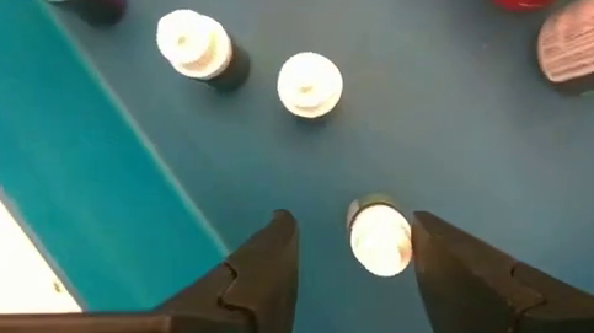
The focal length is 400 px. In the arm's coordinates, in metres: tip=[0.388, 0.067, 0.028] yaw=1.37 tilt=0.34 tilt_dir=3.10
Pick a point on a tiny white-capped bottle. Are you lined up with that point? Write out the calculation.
Tiny white-capped bottle: at (205, 55)
Where the gripper would land: (355, 223)
Offset right in the picture ≈ -0.041 m
Offset up in the picture ≈ 0.047 m
Picture right, in the arm's axes = (cos(yaw), sin(yaw)) = (cos(1.37), sin(1.37)) = (0.199, 0.980)
Picture up, in the arm's axes = (-sin(yaw), cos(yaw)) = (-0.980, 0.199)
Move = offset right · picture right + offset up · picture up = -0.041 · (0.199, 0.980) + 0.047 · (-0.980, 0.199) = (-0.054, -0.031) m
Target = tip + move = (0.388, 0.067) + (-0.054, -0.031) = (0.334, 0.036) m
Length of the move = √((-0.054)² + (-0.031)²) = 0.062 m
Lined up (within 0.02 m)? 0.062 ≥ 0.02, so no
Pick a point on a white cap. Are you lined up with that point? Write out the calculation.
White cap: at (309, 76)
Where the gripper would land: (355, 223)
Offset right in the picture ≈ -0.012 m
Offset up in the picture ≈ 0.040 m
Picture right, in the arm's axes = (cos(yaw), sin(yaw)) = (cos(1.37), sin(1.37)) = (0.199, 0.980)
Picture up, in the arm's axes = (-sin(yaw), cos(yaw)) = (-0.980, 0.199)
Move = offset right · picture right + offset up · picture up = -0.012 · (0.199, 0.980) + 0.040 · (-0.980, 0.199) = (-0.042, -0.004) m
Target = tip + move = (0.388, 0.067) + (-0.042, -0.004) = (0.346, 0.063) m
Length of the move = √((-0.042)² + (-0.004)²) = 0.042 m
Lined up (within 0.02 m)? 0.042 ≥ 0.02, so no
